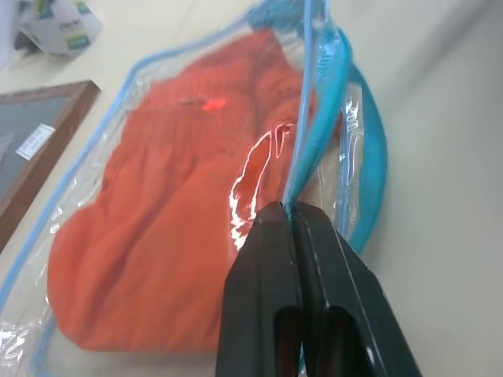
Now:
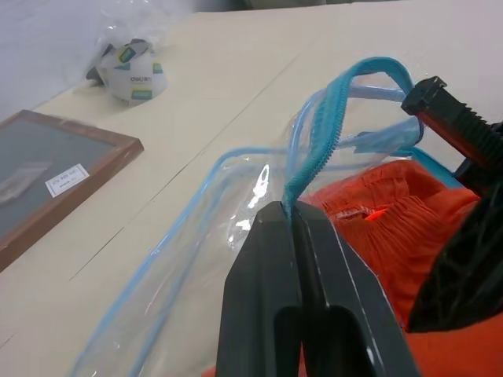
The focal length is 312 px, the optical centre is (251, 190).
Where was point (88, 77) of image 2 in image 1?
[17, 47]
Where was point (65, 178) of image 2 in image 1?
[34, 141]
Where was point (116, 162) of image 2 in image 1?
[78, 109]
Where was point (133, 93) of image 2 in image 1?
[68, 43]
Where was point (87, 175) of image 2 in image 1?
[53, 130]
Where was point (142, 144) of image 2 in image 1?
[97, 85]
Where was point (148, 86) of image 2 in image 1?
[81, 31]
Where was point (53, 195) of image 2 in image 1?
[28, 159]
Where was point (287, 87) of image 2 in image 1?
out of view
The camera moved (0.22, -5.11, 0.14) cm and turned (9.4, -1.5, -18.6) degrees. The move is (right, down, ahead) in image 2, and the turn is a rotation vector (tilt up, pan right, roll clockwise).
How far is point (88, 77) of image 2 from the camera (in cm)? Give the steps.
In image 1: (17, 47)
Lens distortion: too large to triangulate
Depth: about 50.4 cm
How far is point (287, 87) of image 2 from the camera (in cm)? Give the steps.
In image 1: out of view, so can't triangulate
Depth: about 38.8 cm
